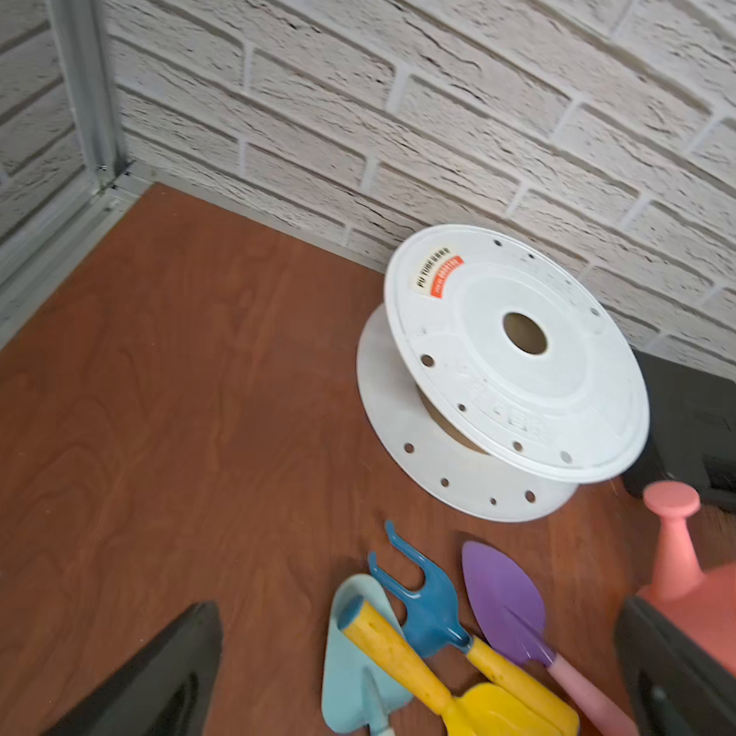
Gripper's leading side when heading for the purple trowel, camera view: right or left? Right.
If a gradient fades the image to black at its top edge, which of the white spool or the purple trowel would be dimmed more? The white spool.
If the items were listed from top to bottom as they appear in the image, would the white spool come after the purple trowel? No.
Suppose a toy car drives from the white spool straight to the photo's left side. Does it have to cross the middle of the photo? Yes.
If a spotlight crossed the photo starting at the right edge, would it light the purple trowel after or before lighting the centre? Before.
